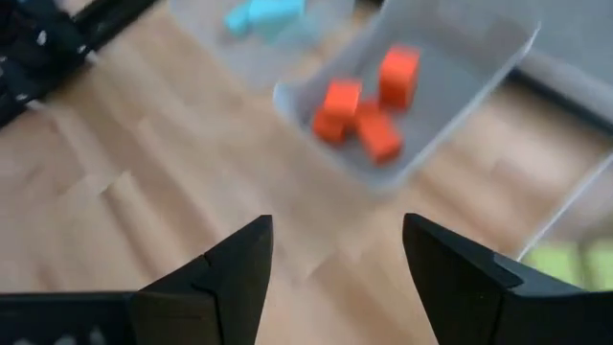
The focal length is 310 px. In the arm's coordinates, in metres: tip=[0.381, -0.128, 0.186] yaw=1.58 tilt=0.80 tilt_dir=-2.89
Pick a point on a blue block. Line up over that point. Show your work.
Blue block: pixel (237, 18)
Going straight down, the gripper lands at: (374, 276)
Offset right in the image ≈ -0.158 m
Offset up in the image ≈ 0.336 m
Image right, in the arm's axes = (cos(yaw), sin(yaw)) = (cos(1.58), sin(1.58)) = (-0.009, 1.000)
Image up, in the arm's axes = (-sin(yaw), cos(yaw)) = (-1.000, -0.009)
Move = offset right * image right + offset up * image up = -0.158 * (-0.009, 1.000) + 0.336 * (-1.000, -0.009) = (-0.335, -0.161) m
Target = tip + move = (0.381, -0.128) + (-0.335, -0.161) = (0.046, -0.289) m
Length of the move = sqrt((-0.335)^2 + (-0.161)^2) = 0.372 m
Already lined up (within 0.02 m)? 0.372 >= 0.02, so no
